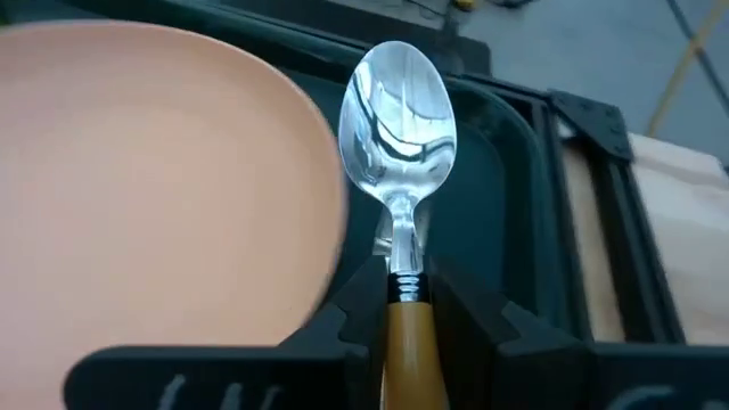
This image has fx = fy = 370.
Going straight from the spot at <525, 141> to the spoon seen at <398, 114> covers 16.0 centimeters.
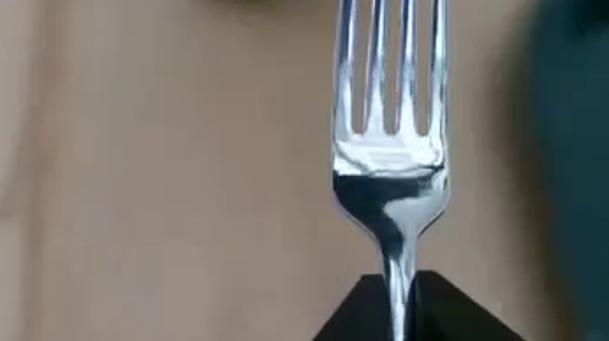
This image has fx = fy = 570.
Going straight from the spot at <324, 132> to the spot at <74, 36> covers 9.8 centimeters.
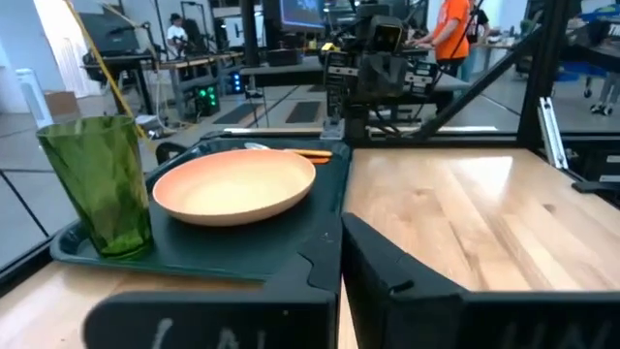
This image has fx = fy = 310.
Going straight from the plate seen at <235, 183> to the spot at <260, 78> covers 70.8 centimeters.
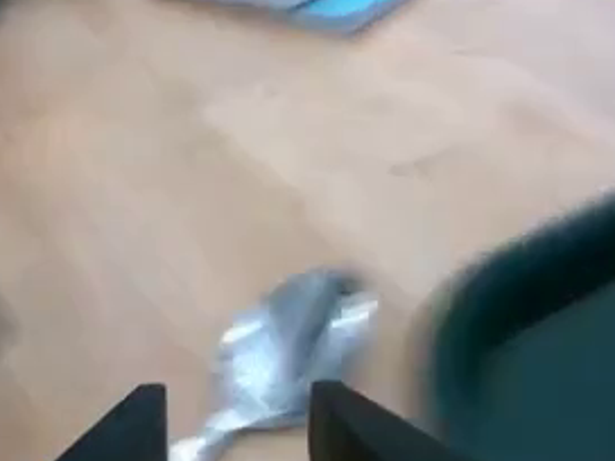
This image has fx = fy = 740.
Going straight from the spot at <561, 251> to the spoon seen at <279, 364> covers 10.6 centimeters.
